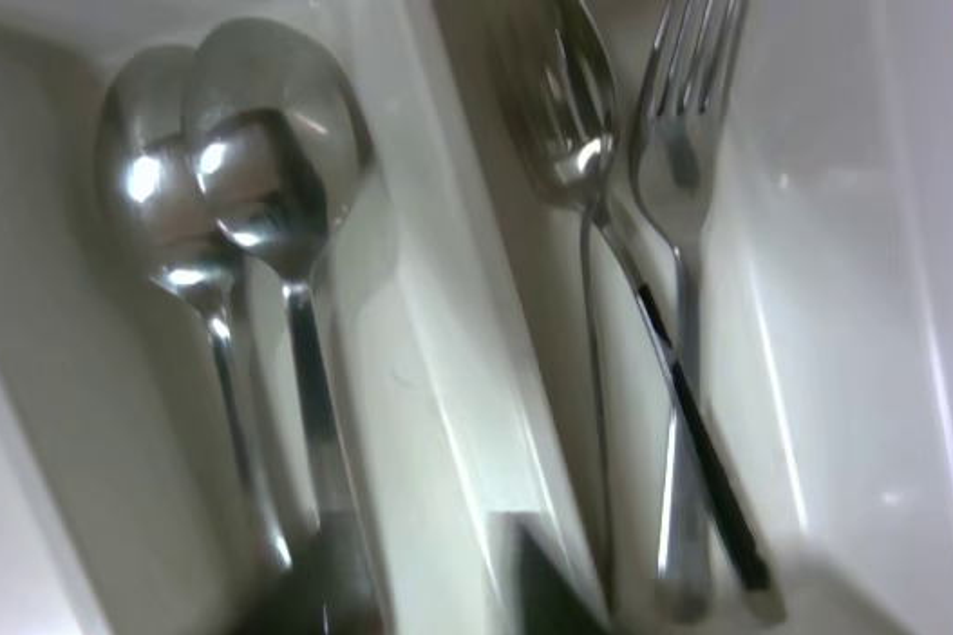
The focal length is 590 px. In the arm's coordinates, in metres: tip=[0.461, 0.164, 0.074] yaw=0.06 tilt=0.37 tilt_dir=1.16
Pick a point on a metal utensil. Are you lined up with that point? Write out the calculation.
Metal utensil: at (275, 134)
Where the gripper would land: (372, 415)
Gap right in the picture ≈ -0.026 m
Gap up in the picture ≈ 0.076 m
Picture right, in the arm's axes = (cos(yaw), sin(yaw)) = (cos(0.06), sin(0.06)) = (0.998, 0.060)
Picture up, in the arm's axes = (-sin(yaw), cos(yaw)) = (-0.060, 0.998)
Move = gap right · picture right + gap up · picture up = -0.026 · (0.998, 0.060) + 0.076 · (-0.060, 0.998) = (-0.031, 0.074) m
Goal = tip + move = (0.461, 0.164) + (-0.031, 0.074) = (0.430, 0.238) m
Distance to move = √((-0.031)² + 0.074²) = 0.080 m
Lined up (within 0.02 m)? 0.080 ≥ 0.02, so no
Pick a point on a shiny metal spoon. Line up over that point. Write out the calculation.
Shiny metal spoon: at (176, 245)
Where the gripper would land: (372, 415)
Gap right in the picture ≈ -0.050 m
Gap up in the picture ≈ 0.048 m
Picture right, in the arm's axes = (cos(yaw), sin(yaw)) = (cos(0.06), sin(0.06)) = (0.998, 0.060)
Picture up, in the arm's axes = (-sin(yaw), cos(yaw)) = (-0.060, 0.998)
Move = gap right · picture right + gap up · picture up = -0.050 · (0.998, 0.060) + 0.048 · (-0.060, 0.998) = (-0.053, 0.045) m
Goal = tip + move = (0.461, 0.164) + (-0.053, 0.045) = (0.408, 0.209) m
Distance to move = √((-0.053)² + 0.045²) = 0.070 m
Lined up already (within 0.02 m)? 0.070 ≥ 0.02, so no
